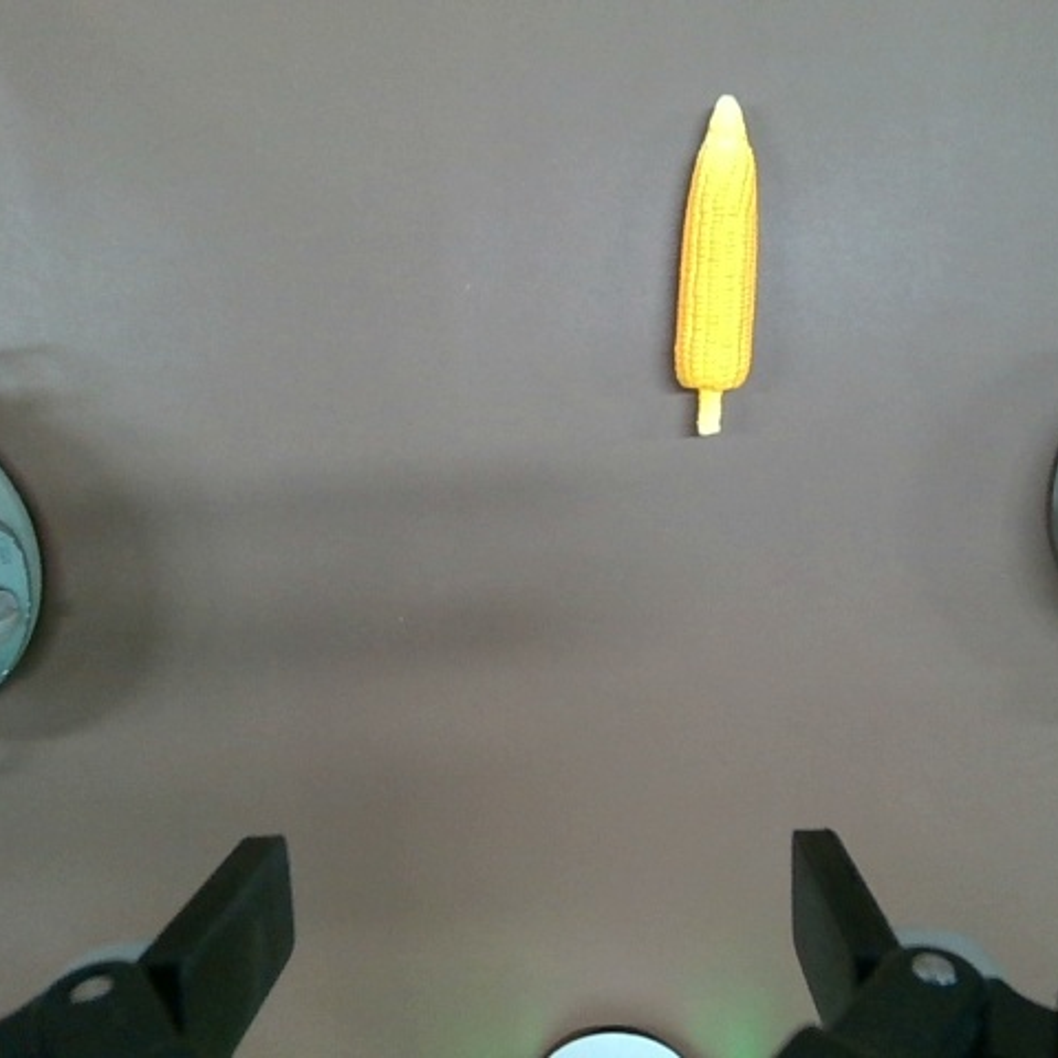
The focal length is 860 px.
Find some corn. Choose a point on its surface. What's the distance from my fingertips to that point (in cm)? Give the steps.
Where the fingertips would meet: at (544, 843), depth: about 16.4 cm
Corn: at (719, 219), depth: about 52.4 cm
Ahead = object depth - fingertip depth = 52.4 - 16.4 = 36.0 cm
Right of the fingertips: about 8.4 cm
Down from the fingertips: about -25.3 cm
Distance = sqrt(ahead^2 + right^2 + down^2) = sqrt(36.0^2 + 8.4^2 + (-25.3)^2) = 44.8 cm
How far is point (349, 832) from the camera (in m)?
0.660
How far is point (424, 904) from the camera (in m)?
0.672
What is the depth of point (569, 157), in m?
0.555
